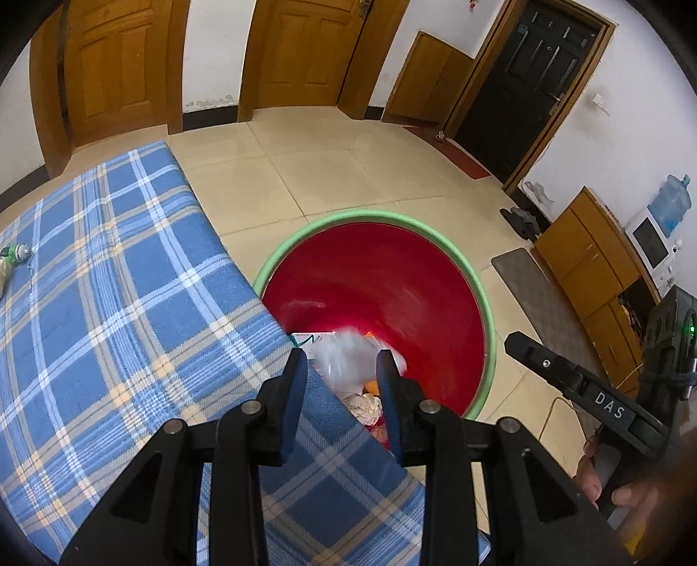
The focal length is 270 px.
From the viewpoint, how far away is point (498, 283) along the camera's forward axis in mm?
1131

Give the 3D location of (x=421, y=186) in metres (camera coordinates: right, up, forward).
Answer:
(0.436, 0.584, 1.415)

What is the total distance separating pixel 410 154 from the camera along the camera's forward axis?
1.642m

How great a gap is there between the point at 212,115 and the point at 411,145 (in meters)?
1.401

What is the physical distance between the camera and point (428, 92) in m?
1.743

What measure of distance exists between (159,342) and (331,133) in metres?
1.716

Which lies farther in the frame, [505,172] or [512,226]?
[505,172]

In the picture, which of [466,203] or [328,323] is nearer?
[328,323]

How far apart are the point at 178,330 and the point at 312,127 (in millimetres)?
1733

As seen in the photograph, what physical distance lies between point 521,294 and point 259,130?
1.715m

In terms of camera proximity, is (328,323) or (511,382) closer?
(328,323)

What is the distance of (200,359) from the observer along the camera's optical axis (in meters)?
0.140

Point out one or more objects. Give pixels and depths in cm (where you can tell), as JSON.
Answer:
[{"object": "checked desk", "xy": [109, 305]}, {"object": "blurred plastic bag", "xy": [346, 359], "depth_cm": 40.3}, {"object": "red bin", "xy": [436, 305], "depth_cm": 32.3}]

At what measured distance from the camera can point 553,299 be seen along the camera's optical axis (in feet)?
4.001

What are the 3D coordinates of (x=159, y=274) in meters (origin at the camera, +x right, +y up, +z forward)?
(-0.135, 0.009, 0.160)

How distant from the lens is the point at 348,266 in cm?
34.1

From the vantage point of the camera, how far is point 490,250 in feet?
4.140

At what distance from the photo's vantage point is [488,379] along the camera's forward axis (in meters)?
0.214
